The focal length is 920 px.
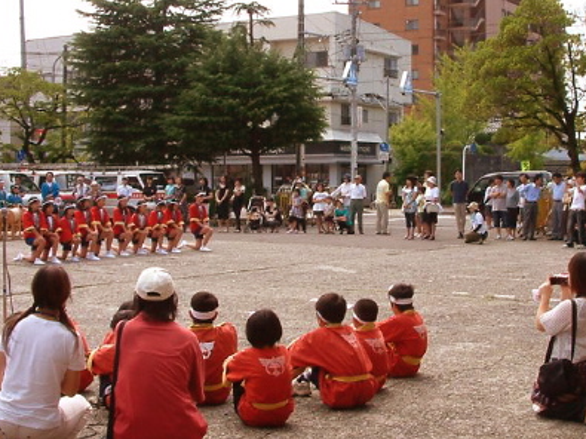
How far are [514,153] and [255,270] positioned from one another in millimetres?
34384

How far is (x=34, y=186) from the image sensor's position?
32.5 metres

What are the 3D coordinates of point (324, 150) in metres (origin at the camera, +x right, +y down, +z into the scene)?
(1.98, -4.37, 58.37)

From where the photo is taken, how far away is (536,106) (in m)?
32.6

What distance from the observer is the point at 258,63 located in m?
36.7

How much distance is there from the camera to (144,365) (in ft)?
16.6

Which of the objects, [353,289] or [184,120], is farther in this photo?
[184,120]

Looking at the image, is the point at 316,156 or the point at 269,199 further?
the point at 316,156

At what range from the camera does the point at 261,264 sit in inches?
707

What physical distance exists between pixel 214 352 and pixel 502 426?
2.24m

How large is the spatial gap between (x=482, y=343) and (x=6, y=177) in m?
24.5

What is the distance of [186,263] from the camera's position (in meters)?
18.9

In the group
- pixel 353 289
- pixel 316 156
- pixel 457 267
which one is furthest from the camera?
pixel 316 156

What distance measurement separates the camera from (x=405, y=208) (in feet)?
85.6

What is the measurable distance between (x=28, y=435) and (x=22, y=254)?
54.9ft

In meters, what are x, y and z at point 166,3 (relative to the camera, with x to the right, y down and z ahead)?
(-5.60, -9.60, 41.40)

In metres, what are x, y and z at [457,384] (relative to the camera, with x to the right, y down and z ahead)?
(1.39, 1.40, 7.72)

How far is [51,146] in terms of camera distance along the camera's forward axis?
50.3 m

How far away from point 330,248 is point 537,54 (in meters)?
13.8

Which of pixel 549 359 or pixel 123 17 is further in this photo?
pixel 123 17

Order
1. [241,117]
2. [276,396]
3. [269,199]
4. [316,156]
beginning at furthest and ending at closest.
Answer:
[316,156]
[241,117]
[269,199]
[276,396]

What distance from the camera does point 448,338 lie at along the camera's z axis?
9.86 metres

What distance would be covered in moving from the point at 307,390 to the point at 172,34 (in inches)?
1388
